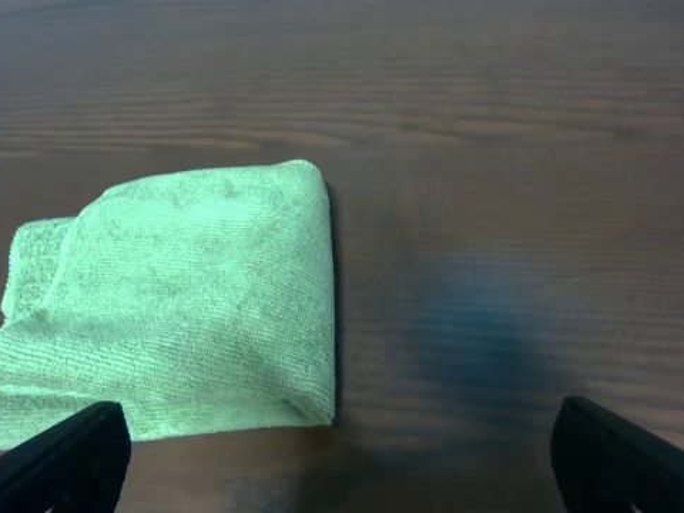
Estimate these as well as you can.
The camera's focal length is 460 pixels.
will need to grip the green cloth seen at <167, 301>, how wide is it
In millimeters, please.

147 millimeters or so.

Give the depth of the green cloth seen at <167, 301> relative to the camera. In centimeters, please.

The camera is 19.3 centimeters from the green cloth seen at <167, 301>.

